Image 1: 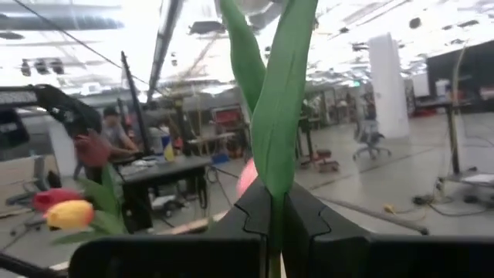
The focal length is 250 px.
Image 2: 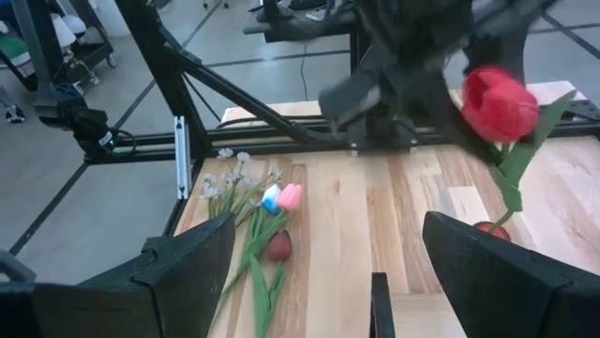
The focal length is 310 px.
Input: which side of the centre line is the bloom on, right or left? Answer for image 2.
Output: Right.
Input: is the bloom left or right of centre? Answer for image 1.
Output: Left.
